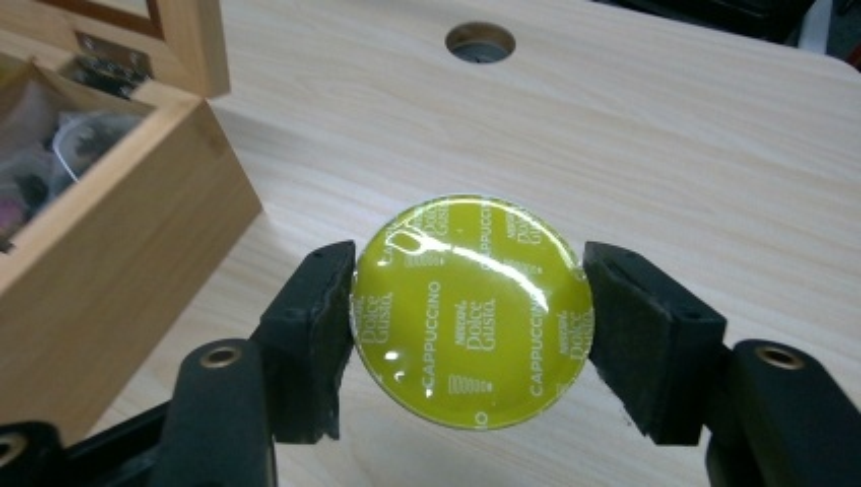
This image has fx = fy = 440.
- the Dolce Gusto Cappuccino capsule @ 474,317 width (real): 46mm
